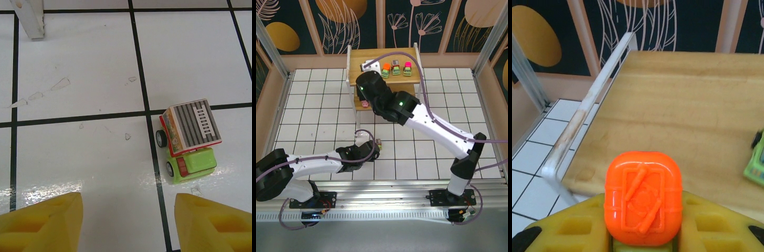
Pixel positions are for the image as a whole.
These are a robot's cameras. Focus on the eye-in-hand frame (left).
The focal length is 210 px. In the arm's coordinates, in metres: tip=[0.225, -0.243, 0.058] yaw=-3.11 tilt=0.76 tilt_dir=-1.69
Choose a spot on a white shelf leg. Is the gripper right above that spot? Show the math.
White shelf leg: pixel (29, 18)
Where the gripper would land: (117, 198)
Offset right in the picture ≈ -0.067 m
Offset up in the picture ≈ 0.123 m
Picture right, in the arm's axes = (cos(yaw), sin(yaw)) = (cos(-3.11), sin(-3.11)) = (-1.000, -0.032)
Picture up, in the arm's axes = (-sin(yaw), cos(yaw)) = (0.032, -1.000)
Move = offset right × picture right + offset up × picture up = -0.067 × (-1.000, -0.032) + 0.123 × (0.032, -1.000) = (0.071, -0.121) m
Goal = tip + move = (0.225, -0.243) + (0.071, -0.121) = (0.296, -0.364) m
Distance to move = √(0.071² + (-0.121)²) = 0.140 m
Lined up (within 0.02 m)? 0.140 ≥ 0.02, so no
